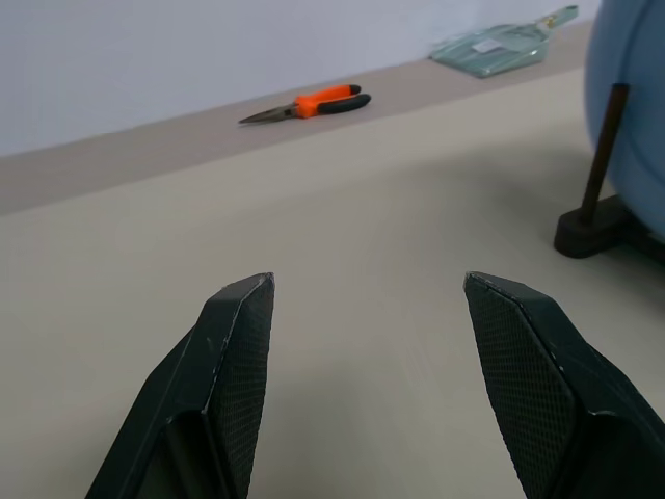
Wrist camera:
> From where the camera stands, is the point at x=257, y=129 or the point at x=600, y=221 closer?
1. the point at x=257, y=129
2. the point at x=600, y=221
2
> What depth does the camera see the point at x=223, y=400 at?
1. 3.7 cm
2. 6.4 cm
2
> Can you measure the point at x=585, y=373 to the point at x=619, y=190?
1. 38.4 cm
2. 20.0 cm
2
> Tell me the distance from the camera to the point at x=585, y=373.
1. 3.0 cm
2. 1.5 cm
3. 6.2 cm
3
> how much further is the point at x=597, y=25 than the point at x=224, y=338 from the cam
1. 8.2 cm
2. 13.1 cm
2
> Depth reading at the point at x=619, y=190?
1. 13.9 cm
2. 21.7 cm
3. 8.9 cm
2
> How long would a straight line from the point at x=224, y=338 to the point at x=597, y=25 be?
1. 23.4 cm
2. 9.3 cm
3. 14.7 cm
1
